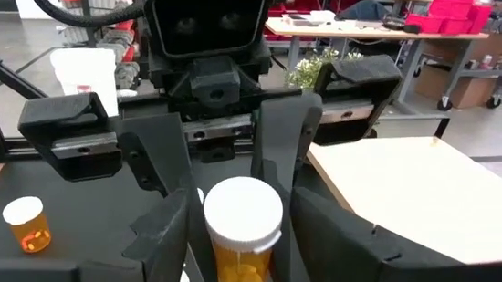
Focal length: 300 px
In a camera coordinate system whose z axis points into the scene, would the white cap @ (x=243, y=205) sit at a higher z than the tiny translucent orange pill bottle @ (x=24, y=216)? -> no
From the camera's view, which of the two is not the leftmost: the white cap @ (x=243, y=205) or the tiny translucent orange pill bottle @ (x=24, y=216)? -> the white cap
If I add a logo on one half, which half makes it overlap the tiny translucent orange pill bottle @ (x=24, y=216), right or left? -> left
Is it correct to say that the white cap @ (x=243, y=205) sits farther from the camera than the tiny translucent orange pill bottle @ (x=24, y=216)? -> no
